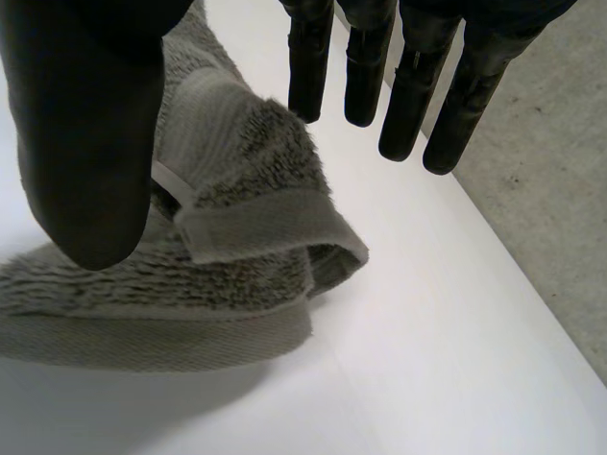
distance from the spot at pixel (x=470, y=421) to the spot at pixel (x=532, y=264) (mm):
383
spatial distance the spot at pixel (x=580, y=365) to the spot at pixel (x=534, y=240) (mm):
196
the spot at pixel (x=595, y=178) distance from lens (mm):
568
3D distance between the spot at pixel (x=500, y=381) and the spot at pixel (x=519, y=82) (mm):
485
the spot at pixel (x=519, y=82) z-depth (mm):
623
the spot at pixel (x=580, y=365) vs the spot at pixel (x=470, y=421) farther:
spot at pixel (x=580, y=365)
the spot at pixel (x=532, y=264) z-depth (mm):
627
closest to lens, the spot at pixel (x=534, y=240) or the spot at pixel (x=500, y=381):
spot at pixel (x=500, y=381)
